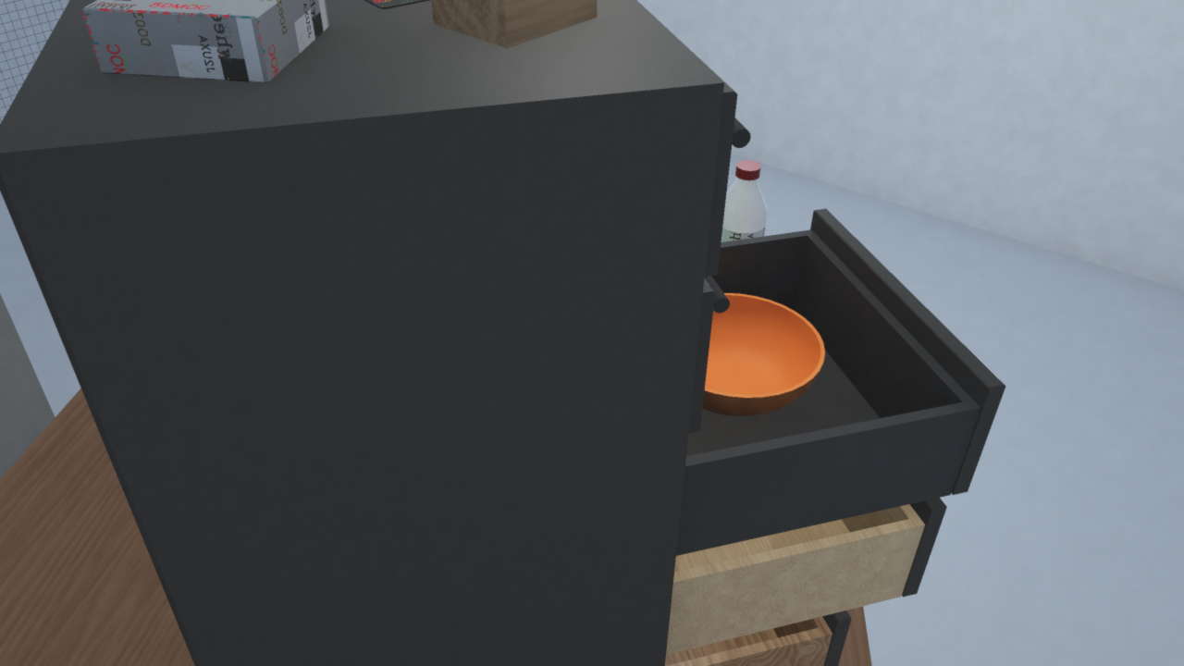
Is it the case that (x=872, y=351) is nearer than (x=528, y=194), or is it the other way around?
(x=528, y=194)

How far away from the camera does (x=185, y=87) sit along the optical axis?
15.16 inches

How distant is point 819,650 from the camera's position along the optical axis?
28.27 inches

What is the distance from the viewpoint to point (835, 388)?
733mm

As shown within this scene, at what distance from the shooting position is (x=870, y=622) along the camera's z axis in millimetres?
1859

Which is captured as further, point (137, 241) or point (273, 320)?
point (273, 320)

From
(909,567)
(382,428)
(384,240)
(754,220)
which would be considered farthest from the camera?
(754,220)

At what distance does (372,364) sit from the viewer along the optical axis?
0.430m

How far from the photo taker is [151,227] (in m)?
0.362

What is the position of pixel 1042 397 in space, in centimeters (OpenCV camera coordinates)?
(119.7, 17.1, 244.1)

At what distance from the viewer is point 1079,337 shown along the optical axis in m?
2.663

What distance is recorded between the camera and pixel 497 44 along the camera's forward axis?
0.432 m

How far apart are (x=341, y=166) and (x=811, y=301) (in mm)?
506

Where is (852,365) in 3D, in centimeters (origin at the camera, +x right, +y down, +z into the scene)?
(20.8, 2.6, 73.4)

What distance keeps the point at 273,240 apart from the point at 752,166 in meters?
0.831

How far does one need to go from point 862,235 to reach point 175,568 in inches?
114.89

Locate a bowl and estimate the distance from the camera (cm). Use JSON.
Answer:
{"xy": [759, 357], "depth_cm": 75.3}

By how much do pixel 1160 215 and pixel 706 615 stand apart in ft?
9.128
